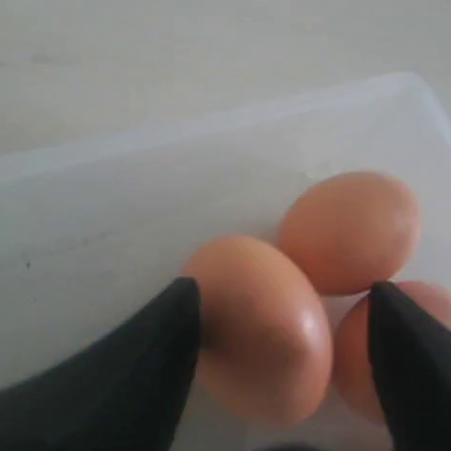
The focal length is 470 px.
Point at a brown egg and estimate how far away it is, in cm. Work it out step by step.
Pixel: (349, 230)
Endpoints: (315, 185), (394, 273)
Apparent size = √((394 - 315)² + (273 - 185)²) = 118 px
Physical size ≈ 4.3 cm
Distance = focal length × physical size / apparent size = 470 × 4.3 / 118 = 17.1 cm
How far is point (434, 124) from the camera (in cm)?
26.1
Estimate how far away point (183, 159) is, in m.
0.195
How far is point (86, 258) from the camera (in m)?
0.165
